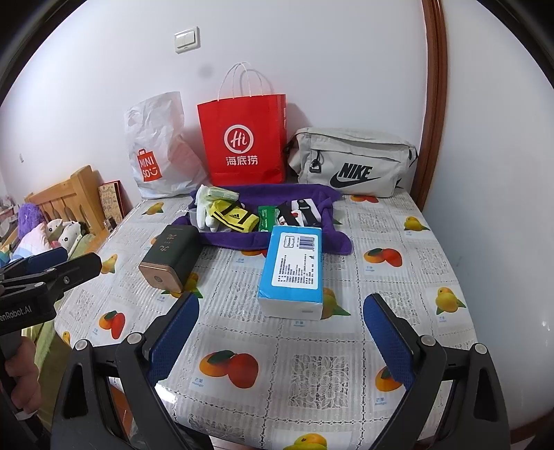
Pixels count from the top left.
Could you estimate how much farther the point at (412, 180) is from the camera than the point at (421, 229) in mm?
221 mm
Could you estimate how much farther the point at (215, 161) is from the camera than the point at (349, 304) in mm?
269 mm
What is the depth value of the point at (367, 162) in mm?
523 mm
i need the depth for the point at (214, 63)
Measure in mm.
484 mm
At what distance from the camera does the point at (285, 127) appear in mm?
583 mm
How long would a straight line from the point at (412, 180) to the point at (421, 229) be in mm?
323 mm
